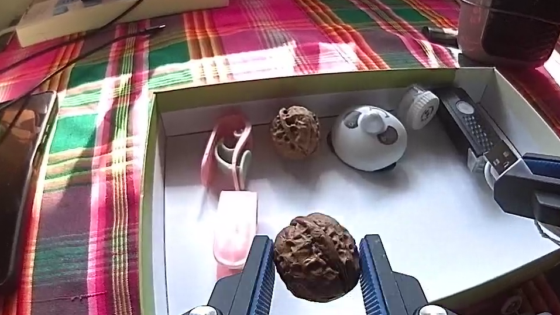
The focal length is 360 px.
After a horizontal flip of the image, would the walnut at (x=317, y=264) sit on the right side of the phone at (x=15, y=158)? No
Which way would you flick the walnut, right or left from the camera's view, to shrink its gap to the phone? Left
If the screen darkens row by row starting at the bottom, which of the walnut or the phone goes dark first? The walnut
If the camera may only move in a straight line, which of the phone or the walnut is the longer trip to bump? The phone
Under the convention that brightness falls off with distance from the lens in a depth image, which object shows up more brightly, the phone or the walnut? The walnut
